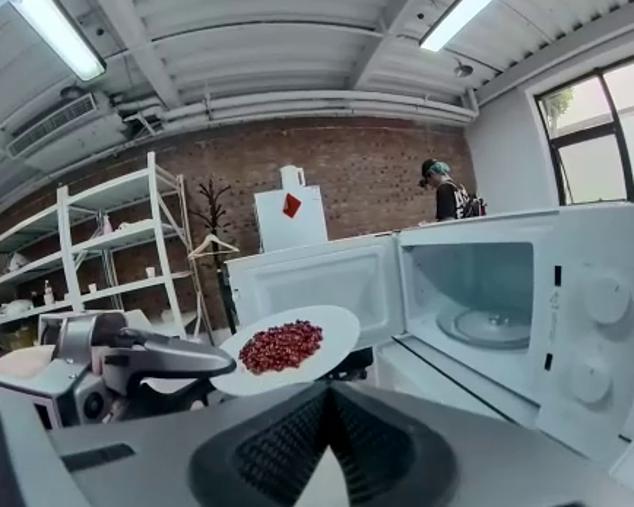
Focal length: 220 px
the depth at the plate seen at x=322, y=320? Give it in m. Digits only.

0.22

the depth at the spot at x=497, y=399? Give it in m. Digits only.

0.20

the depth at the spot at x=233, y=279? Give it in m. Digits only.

0.39

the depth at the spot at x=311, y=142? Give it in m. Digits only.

2.19

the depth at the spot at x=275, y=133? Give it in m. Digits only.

2.13

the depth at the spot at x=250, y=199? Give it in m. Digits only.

2.11

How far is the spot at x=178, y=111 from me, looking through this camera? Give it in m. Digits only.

1.59

